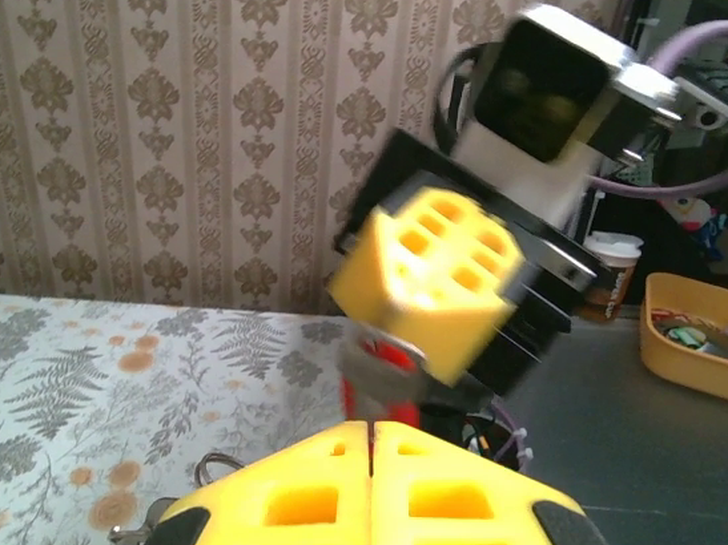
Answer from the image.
Prompt: Out of the spot at pixel (274, 499) and the spot at pixel (399, 230), which is closer in?
Response: spot at pixel (274, 499)

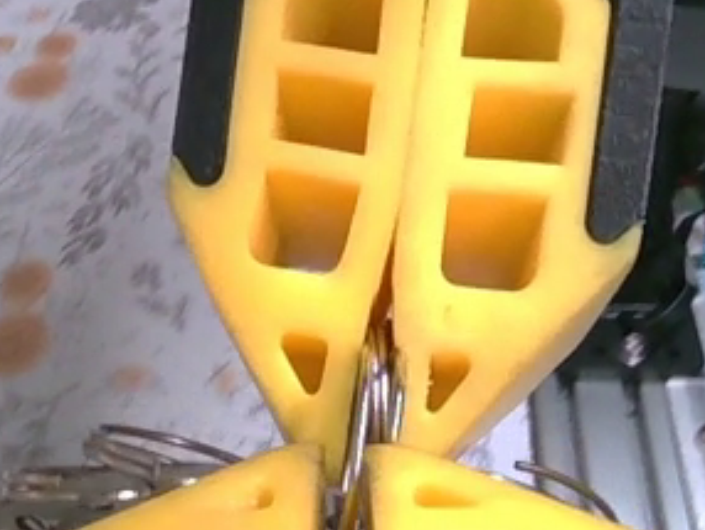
Prompt: Out of the spot at pixel (215, 208) and the spot at pixel (659, 427), which is closer in?
Response: spot at pixel (215, 208)

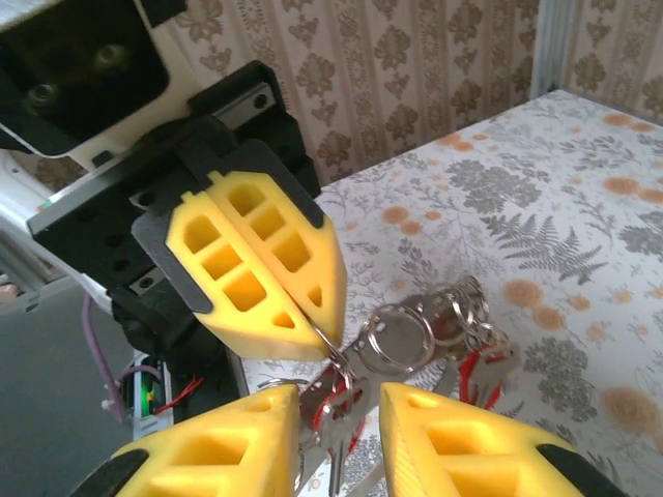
Prompt: Out of the spot at pixel (400, 177) and the spot at pixel (198, 24), which is closer in?
Response: spot at pixel (198, 24)

